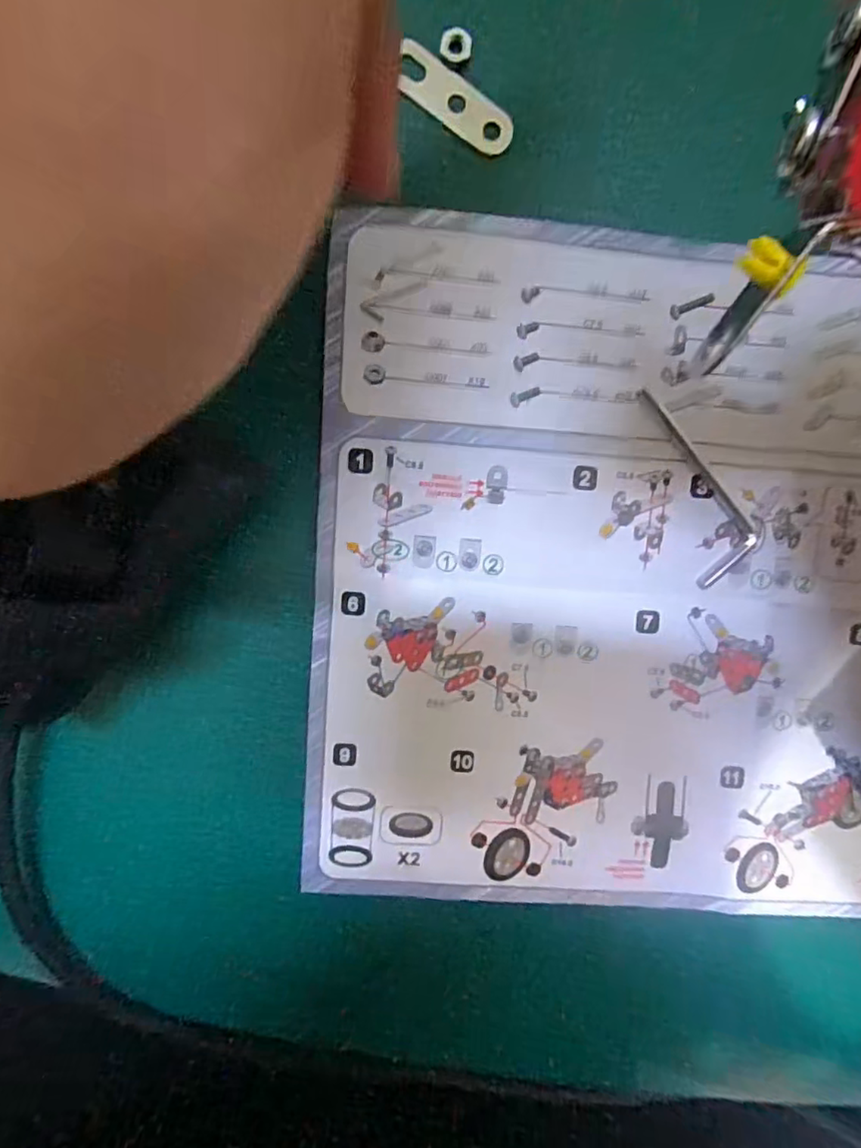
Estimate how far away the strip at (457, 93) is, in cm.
13.8
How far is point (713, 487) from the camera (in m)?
0.147
